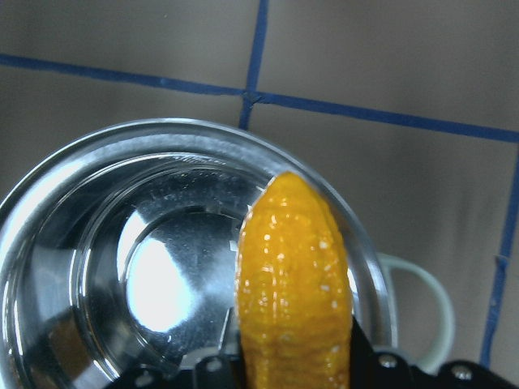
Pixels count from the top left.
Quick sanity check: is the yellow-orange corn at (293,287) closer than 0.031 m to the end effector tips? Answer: nope
